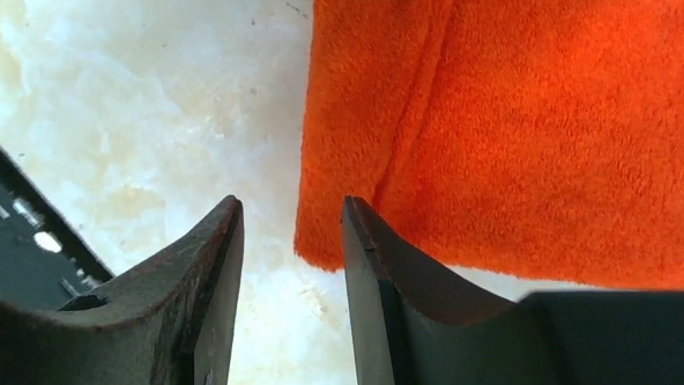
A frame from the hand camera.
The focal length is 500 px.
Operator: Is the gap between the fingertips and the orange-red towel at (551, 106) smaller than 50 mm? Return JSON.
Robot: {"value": false}
